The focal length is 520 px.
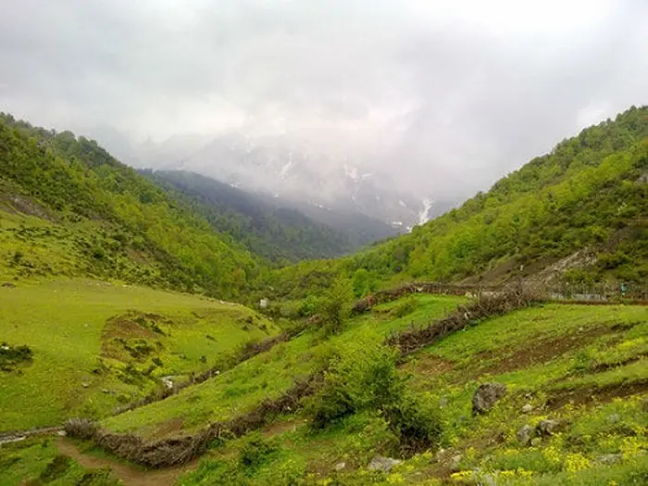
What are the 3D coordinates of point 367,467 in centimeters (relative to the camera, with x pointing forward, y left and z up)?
(1811, -151, -789)

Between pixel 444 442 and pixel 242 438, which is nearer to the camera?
pixel 444 442

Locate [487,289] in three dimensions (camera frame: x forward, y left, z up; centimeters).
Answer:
(4472, -1416, -401)

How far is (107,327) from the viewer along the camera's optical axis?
6644 cm

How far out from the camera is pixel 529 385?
20.3m

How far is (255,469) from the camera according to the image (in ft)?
79.2

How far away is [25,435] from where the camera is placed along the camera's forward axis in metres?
42.8

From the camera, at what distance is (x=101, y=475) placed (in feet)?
106

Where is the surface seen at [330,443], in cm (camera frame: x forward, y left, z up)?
(2405, -32, -936)

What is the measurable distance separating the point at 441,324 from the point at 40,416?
118ft

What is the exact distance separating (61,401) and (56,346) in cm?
907

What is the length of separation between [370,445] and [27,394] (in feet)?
129

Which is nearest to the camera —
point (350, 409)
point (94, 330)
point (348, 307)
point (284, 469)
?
point (284, 469)

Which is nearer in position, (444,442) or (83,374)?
(444,442)

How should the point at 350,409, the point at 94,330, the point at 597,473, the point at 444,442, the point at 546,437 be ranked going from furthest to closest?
1. the point at 94,330
2. the point at 350,409
3. the point at 444,442
4. the point at 546,437
5. the point at 597,473

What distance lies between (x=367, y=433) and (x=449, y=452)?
22.4 ft

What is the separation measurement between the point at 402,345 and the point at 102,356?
3921cm

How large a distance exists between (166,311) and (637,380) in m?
70.9

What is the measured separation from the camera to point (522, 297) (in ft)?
117

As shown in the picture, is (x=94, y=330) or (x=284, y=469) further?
(x=94, y=330)

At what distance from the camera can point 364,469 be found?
704 inches

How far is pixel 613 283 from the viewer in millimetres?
60969

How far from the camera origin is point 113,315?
70062 millimetres
